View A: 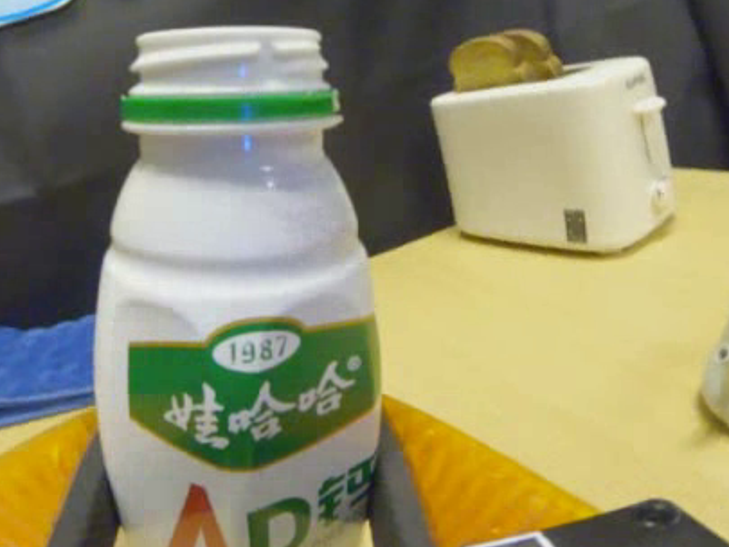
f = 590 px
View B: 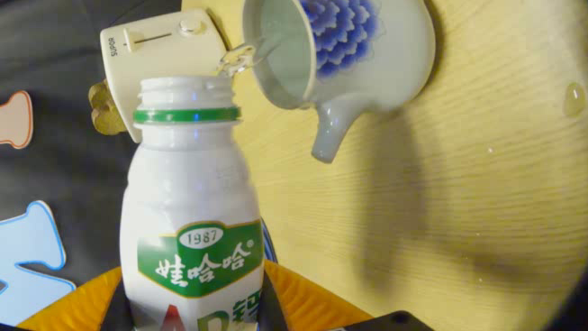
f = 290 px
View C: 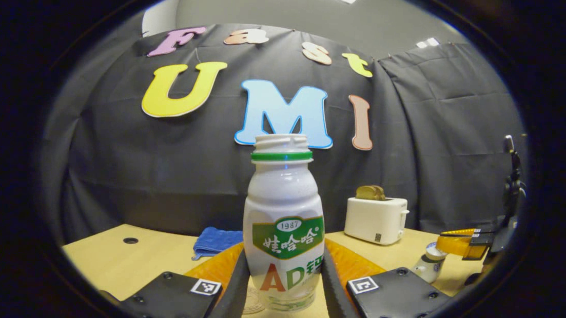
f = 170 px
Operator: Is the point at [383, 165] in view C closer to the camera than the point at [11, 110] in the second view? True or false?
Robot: false
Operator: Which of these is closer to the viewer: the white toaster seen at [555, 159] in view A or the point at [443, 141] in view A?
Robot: white toaster seen at [555, 159] in view A
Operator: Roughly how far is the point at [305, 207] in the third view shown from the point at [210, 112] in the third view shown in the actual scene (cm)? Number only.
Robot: 52.1
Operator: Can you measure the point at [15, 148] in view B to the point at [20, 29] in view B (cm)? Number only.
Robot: 30.8
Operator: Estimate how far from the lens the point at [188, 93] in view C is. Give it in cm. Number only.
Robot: 47.6
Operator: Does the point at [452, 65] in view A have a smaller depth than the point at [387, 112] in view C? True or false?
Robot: true
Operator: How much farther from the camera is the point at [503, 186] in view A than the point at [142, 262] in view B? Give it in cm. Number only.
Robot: 46.4
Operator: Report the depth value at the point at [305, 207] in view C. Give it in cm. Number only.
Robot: 8.7
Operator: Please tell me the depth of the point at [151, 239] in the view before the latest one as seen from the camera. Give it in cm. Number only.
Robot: 8.2
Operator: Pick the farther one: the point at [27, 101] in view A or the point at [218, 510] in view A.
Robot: point at [27, 101] in view A
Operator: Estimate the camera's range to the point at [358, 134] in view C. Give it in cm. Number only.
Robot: 66.6
